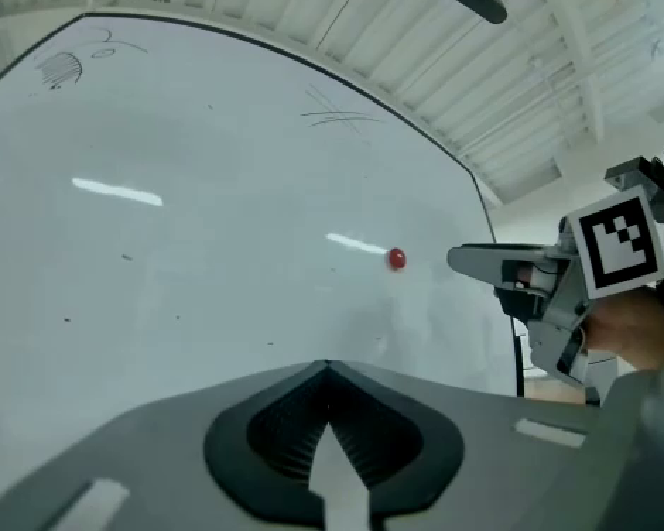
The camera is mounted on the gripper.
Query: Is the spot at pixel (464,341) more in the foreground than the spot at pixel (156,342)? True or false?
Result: false
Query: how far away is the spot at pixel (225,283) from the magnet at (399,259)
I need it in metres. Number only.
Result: 0.217
